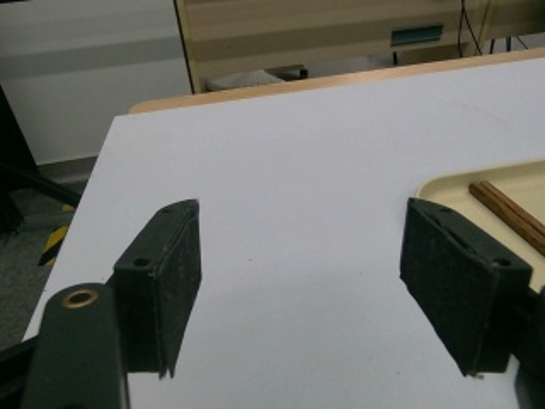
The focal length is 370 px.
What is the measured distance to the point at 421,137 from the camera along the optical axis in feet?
1.067

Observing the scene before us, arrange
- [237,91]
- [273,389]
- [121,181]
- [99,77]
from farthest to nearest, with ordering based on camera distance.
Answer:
[99,77] > [237,91] > [121,181] > [273,389]

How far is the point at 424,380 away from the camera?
0.156m

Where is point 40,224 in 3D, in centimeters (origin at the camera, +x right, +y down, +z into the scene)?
(-81.3, 6.8, 126.5)

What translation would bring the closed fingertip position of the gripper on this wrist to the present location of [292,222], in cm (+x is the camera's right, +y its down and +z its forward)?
(0.6, 0.4, 13.1)

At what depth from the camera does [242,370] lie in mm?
165

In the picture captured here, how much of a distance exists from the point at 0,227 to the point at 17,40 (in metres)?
0.626

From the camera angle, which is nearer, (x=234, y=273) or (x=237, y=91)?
(x=234, y=273)

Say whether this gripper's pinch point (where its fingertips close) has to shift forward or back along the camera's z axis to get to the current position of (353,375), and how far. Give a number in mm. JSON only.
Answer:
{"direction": "forward", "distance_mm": 46}

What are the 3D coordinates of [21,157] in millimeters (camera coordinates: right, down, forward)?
(-834, -156, 1197)

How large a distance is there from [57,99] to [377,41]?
1.239m

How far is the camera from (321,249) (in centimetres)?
22.2

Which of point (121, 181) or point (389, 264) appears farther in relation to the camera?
point (121, 181)

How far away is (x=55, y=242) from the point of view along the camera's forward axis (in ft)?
3.929

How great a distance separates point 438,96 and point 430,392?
0.324 m

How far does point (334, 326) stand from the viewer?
180 millimetres

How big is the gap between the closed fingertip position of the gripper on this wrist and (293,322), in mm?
86

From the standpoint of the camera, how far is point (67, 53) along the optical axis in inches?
48.68

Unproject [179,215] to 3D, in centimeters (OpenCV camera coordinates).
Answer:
(-2.3, 0.3, 9.1)

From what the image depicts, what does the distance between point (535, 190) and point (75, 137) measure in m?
1.523

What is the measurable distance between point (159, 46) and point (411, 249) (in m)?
1.386

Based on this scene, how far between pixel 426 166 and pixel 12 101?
58.63 inches

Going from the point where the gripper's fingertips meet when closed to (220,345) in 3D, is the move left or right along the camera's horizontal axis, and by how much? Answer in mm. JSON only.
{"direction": "left", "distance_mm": 32}

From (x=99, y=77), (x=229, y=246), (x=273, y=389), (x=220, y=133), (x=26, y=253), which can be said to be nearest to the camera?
(x=273, y=389)

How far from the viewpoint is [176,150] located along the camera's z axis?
33.4 centimetres

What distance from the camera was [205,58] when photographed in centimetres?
138.1
